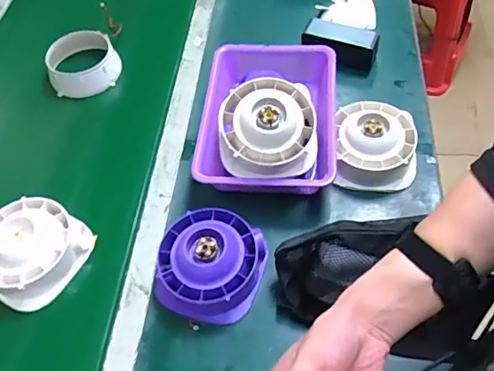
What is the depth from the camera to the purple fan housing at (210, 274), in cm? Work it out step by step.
Opposite edges: (213, 207), (213, 325)
Physical span across the line of sight: about 15.3 cm
Apparent span = 325 - 207 = 118 px
Focal length: about 510 px
Distance from the camera = focal length * physical span / apparent span = 510 * 15.3 / 118 = 66.1 cm
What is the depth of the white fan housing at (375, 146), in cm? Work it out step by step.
Opposite edges: (375, 101), (375, 191)
Physical span across the line of sight: about 13.6 cm
Apparent span = 191 - 101 = 90 px
Distance from the camera = focal length * physical span / apparent span = 510 * 13.6 / 90 = 77.1 cm
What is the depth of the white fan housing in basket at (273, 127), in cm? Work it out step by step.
Opposite edges: (267, 76), (267, 178)
Physical span across the line of sight: about 14.3 cm
Apparent span = 178 - 76 = 102 px
Distance from the camera = focal length * physical span / apparent span = 510 * 14.3 / 102 = 71.5 cm
